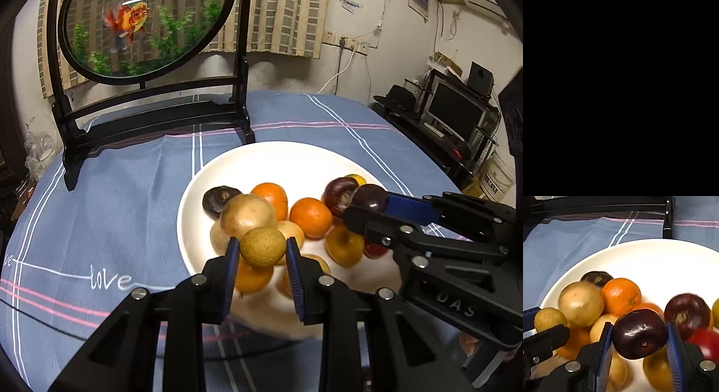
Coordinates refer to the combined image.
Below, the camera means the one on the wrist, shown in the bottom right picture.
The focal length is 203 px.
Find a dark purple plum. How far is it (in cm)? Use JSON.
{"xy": [640, 334], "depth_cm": 10.4}
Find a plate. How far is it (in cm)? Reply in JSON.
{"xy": [710, 265], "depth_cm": 25.2}
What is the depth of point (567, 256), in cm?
32.5
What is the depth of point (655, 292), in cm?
25.2
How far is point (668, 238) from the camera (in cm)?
33.6
